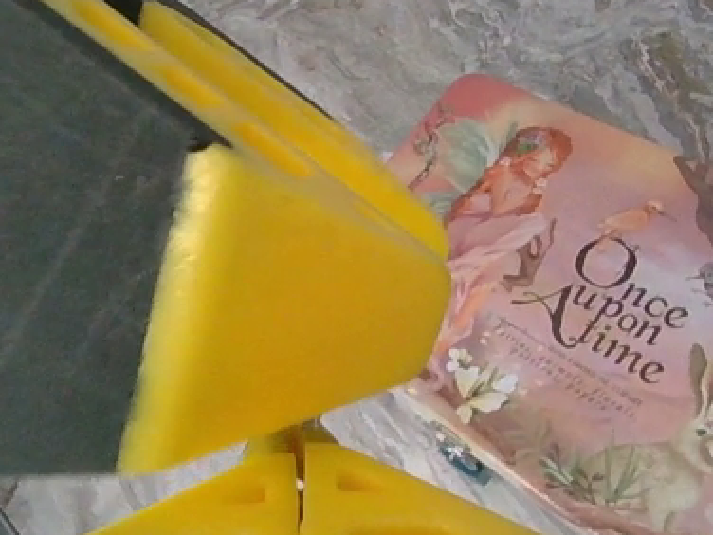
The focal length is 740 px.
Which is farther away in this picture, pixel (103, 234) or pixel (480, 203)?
Pixel (480, 203)
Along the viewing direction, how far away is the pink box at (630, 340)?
0.352 m
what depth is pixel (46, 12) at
0.067 m
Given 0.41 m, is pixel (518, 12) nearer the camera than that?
Nope
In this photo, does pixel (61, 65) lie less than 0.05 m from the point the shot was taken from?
Nope
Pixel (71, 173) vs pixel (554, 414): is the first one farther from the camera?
Nope
